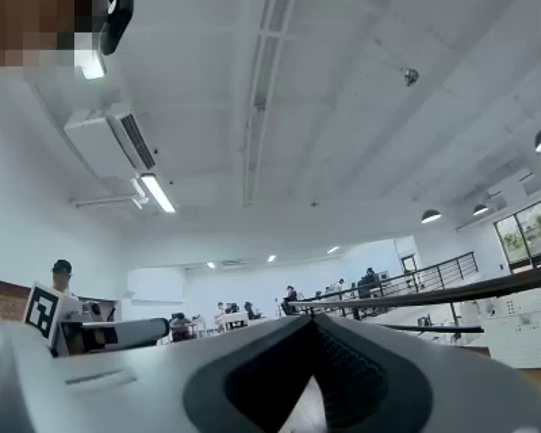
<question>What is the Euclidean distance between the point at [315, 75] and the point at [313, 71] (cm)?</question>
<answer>Roughly 7.7 cm.</answer>
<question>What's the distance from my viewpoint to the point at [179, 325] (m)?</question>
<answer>5.070 m from the camera.</answer>
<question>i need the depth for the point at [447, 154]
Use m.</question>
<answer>3.627 m, roughly.</answer>
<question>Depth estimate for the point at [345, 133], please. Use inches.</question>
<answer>Looks like 130.8 in.</answer>
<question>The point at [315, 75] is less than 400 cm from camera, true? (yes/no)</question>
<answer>yes</answer>
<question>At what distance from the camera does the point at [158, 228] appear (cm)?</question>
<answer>I'd say 457.9 cm.</answer>
